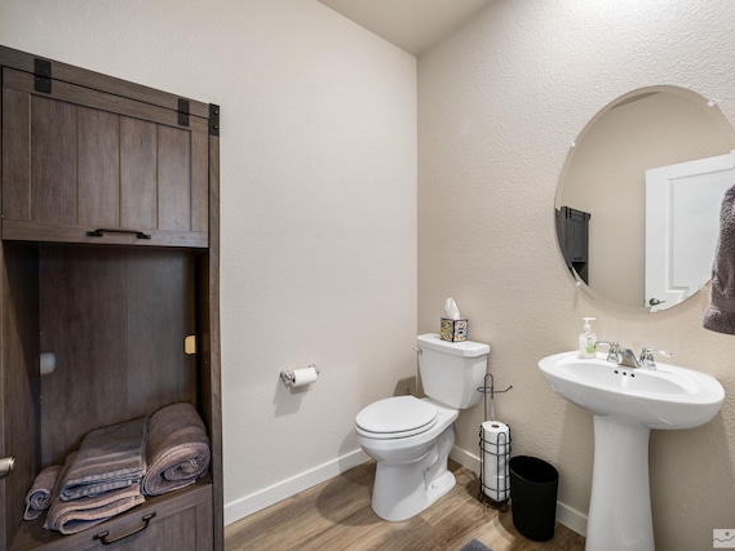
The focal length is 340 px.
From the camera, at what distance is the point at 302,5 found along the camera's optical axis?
187 cm

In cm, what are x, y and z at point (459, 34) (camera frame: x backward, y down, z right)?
(-208, -150, 57)

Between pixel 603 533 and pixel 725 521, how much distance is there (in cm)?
41

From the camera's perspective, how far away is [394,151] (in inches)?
89.8

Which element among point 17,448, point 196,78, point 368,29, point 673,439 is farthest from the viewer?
point 368,29

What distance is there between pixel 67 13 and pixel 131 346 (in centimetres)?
129

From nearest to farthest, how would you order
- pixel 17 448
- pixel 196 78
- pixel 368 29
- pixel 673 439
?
pixel 17 448 < pixel 673 439 < pixel 196 78 < pixel 368 29

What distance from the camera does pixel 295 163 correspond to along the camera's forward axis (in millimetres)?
1852

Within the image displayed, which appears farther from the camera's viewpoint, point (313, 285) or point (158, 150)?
point (313, 285)

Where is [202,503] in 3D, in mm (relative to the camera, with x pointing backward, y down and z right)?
(-1197, 794, -572)

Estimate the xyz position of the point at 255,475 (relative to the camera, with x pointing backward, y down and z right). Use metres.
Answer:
(-1.74, 1.02, -0.57)

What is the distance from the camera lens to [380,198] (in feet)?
7.24

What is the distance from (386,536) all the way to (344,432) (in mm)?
605

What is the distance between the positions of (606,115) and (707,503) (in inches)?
63.3

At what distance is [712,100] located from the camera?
120cm

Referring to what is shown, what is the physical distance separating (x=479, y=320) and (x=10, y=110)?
6.79 ft

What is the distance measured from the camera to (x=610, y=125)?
1.47 meters

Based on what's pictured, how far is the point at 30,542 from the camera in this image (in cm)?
98

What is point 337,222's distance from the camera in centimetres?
201

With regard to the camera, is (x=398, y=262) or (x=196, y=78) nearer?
(x=196, y=78)

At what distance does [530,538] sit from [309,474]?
1141 millimetres

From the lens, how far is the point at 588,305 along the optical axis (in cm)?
154

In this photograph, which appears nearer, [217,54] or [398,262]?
[217,54]
